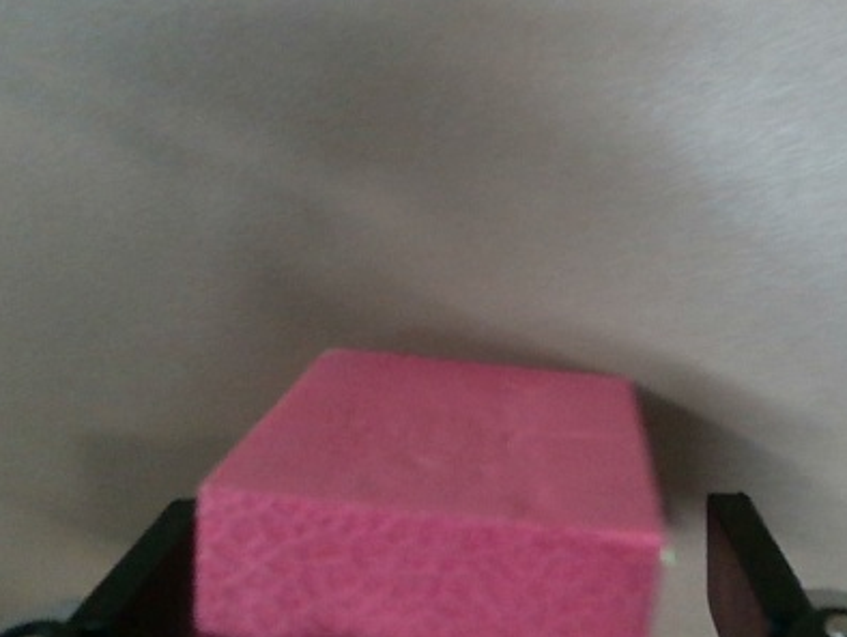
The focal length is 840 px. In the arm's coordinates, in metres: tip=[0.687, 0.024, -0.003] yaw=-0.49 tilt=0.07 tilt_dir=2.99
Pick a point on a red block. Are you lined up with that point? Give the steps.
Red block: at (439, 547)
Where the gripper would land: (463, 506)
Gap right in the image ≈ 0.005 m, ignoring height (the point only appears left of the landing spot because of the viewpoint)
Gap up in the image ≈ 0.025 m, ignoring height (the point only appears below the landing spot because of the viewpoint)
Image right, in the arm's axes = (cos(yaw), sin(yaw)) = (cos(-0.49), sin(-0.49)) = (0.882, -0.471)
Image up, in the arm's axes = (-sin(yaw), cos(yaw)) = (0.471, 0.882)
Move = gap right × image right + gap up × image up = 0.005 × (0.882, -0.471) + 0.025 × (0.471, 0.882) = (0.016, 0.020) m
Target = tip + move = (0.687, 0.024) + (0.016, 0.020) = (0.703, 0.044) m
Distance to move = √(0.016² + 0.020²) = 0.026 m
Lined up (within 0.02 m)? 0.026 ≥ 0.02, so no
